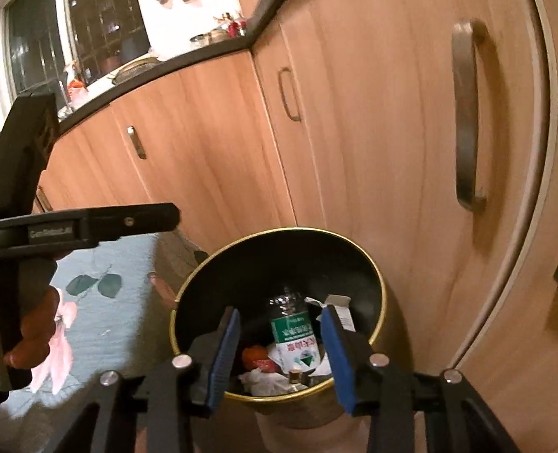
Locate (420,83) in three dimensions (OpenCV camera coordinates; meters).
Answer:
(0.089, -0.094, 0.126)

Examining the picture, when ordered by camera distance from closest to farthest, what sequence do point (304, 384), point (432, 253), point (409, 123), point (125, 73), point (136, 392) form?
point (136, 392) → point (409, 123) → point (432, 253) → point (304, 384) → point (125, 73)

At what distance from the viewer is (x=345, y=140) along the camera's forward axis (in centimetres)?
27.6

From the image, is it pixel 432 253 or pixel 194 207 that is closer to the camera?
pixel 432 253

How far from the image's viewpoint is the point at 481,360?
0.122 meters

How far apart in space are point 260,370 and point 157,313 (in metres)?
0.194

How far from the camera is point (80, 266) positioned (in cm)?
35.7

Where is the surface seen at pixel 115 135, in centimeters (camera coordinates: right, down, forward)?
(-46.8, -27.1, 58.7)

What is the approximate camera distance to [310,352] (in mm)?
336

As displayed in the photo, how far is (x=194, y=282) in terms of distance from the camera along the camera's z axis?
32.0 centimetres

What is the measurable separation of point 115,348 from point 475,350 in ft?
1.073

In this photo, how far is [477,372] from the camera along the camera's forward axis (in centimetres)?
12.5

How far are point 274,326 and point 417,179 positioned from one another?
28.8cm

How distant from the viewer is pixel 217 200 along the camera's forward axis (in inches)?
30.10

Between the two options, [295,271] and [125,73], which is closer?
[295,271]

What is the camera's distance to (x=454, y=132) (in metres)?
0.115

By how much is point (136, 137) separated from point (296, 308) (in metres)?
0.614

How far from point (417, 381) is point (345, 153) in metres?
0.267

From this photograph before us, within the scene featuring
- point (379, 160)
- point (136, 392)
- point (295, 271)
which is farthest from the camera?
point (295, 271)

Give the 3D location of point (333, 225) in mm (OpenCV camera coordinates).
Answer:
(97, -2, 443)

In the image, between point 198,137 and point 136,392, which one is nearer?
point 136,392

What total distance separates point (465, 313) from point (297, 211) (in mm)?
646

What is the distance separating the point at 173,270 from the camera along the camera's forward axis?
1.267 feet
